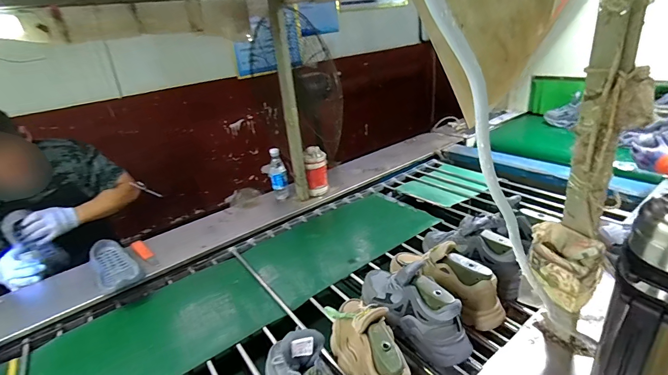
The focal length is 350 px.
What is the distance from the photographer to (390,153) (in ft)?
5.703

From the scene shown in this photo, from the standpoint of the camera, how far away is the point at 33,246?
112.5 cm

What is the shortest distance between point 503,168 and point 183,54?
189.5 centimetres

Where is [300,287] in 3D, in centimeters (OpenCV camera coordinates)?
(-9.6, 29.0, 101.9)

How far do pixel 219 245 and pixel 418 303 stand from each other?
0.717 m

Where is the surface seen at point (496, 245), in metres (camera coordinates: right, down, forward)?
(0.389, 0.140, 0.843)

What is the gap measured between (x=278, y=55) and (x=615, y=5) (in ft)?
2.983

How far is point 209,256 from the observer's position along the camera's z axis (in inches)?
44.62

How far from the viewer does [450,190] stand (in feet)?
4.574

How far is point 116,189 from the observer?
1341 millimetres

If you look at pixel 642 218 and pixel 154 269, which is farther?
pixel 154 269

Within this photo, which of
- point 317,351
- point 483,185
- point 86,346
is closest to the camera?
point 317,351

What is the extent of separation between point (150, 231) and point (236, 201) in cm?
76.7

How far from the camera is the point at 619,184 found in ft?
3.946

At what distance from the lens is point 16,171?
3.651ft

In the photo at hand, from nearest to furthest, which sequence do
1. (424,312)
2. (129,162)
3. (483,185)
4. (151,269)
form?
1. (424,312)
2. (151,269)
3. (483,185)
4. (129,162)

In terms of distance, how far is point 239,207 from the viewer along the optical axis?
1.350 m

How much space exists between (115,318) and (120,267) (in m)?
0.166

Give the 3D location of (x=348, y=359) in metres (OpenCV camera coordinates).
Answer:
(0.028, 0.342, 0.701)

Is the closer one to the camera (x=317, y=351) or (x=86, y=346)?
(x=317, y=351)

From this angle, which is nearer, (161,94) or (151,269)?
(151,269)

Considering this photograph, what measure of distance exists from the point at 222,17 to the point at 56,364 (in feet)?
3.290

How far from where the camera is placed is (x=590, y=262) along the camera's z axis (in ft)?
1.927
